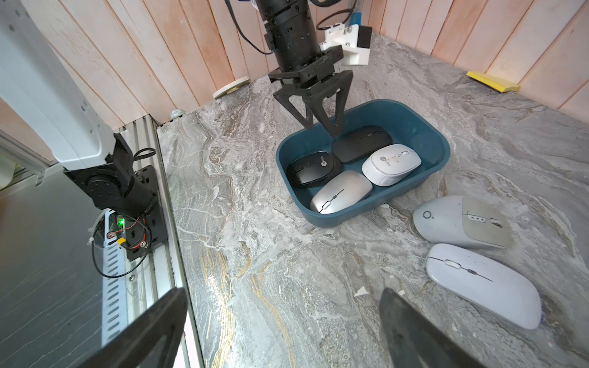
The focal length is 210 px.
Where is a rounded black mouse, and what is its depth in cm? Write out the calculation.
Pixel: (314, 169)
Edge pixels: (288, 178), (340, 161)
Size in pixels = sqrt((340 - 288)^2 + (178 - 161)^2) = 55 px
Physical size: about 9.8 cm
Depth = focal length * physical size / size in pixels = 210 * 9.8 / 55 = 37.4 cm
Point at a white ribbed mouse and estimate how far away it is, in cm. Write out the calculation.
Pixel: (392, 162)
Edge pixels: (367, 178), (413, 149)
Size in pixels = sqrt((413 - 367)^2 + (178 - 149)^2) = 54 px
Physical size: about 9.0 cm
Depth = focal length * physical size / size in pixels = 210 * 9.0 / 54 = 35.0 cm
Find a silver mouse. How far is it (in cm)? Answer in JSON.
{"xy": [343, 190], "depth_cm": 33.4}
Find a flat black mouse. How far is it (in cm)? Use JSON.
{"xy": [363, 143], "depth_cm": 38.8}
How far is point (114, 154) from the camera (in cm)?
30.5
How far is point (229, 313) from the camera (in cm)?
29.3
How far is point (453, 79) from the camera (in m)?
0.468
